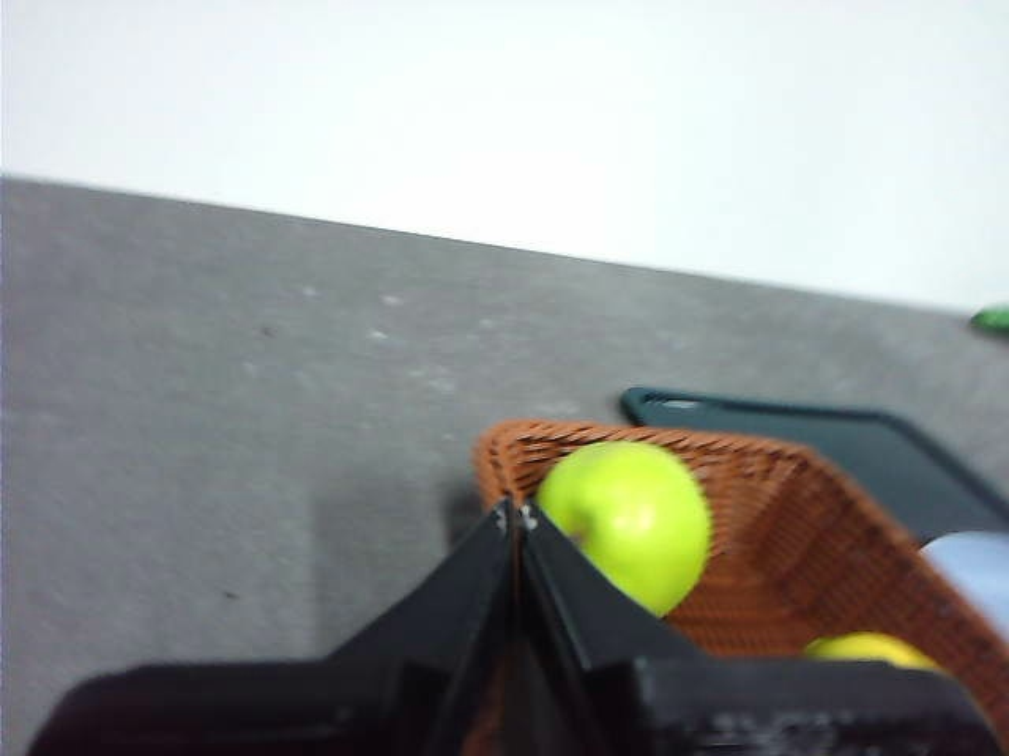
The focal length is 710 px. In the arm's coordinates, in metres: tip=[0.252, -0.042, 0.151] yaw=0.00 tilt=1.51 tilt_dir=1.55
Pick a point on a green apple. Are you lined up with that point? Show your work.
Green apple: pixel (629, 522)
Going straight down, the gripper lands: below the image
Gap right in the image ≈ 0.062 m
Gap up in the image ≈ 0.112 m
Image right, in the arm's axes = (cos(yaw), sin(yaw)) = (cos(0.00), sin(0.00)) = (1.000, 0.000)
Image up, in the arm's axes = (-sin(yaw), cos(yaw)) = (0.000, 1.000)
Move = gap right * image right + gap up * image up = 0.062 * (1.000, 0.000) + 0.112 * (0.000, 1.000) = (0.062, 0.112) m
New position = tip + move = (0.252, -0.042) + (0.062, 0.112) = (0.314, 0.070) m
Length of the move = sqrt(0.062^2 + 0.112^2) = 0.128 m
Lined up (within 0.02 m)? 0.128 >= 0.02, so no
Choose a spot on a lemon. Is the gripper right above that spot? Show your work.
Lemon: pixel (871, 646)
Going straight down, the gripper lands: below the image
Gap right in the image ≈ 0.152 m
Gap up in the image ≈ 0.086 m
Image right, in the arm's axes = (cos(yaw), sin(yaw)) = (cos(0.00), sin(0.00)) = (1.000, 0.000)
Image up, in the arm's axes = (-sin(yaw), cos(yaw)) = (0.000, 1.000)
Move = gap right * image right + gap up * image up = 0.152 * (1.000, 0.000) + 0.086 * (0.000, 1.000) = (0.152, 0.086) m
New position = tip + move = (0.252, -0.042) + (0.152, 0.086) = (0.404, 0.044) m
Length of the move = sqrt(0.152^2 + 0.086^2) = 0.175 m
Lined up (within 0.02 m)? 0.175 >= 0.02, so no
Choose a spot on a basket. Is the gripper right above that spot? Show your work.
Basket: pixel (789, 537)
Going straight down, the gripper lands: below the image
Gap right in the image ≈ 0.173 m
Gap up in the image ≈ 0.192 m
Image right, in the arm's axes = (cos(yaw), sin(yaw)) = (cos(0.00), sin(0.00)) = (1.000, 0.000)
Image up, in the arm's axes = (-sin(yaw), cos(yaw)) = (0.000, 1.000)
Move = gap right * image right + gap up * image up = 0.173 * (1.000, 0.000) + 0.192 * (0.000, 1.000) = (0.173, 0.192) m
New position = tip + move = (0.252, -0.042) + (0.173, 0.192) = (0.425, 0.150) m
Length of the move = sqrt(0.173^2 + 0.192^2) = 0.258 m
Lined up (within 0.02 m)? 0.258 >= 0.02, so no
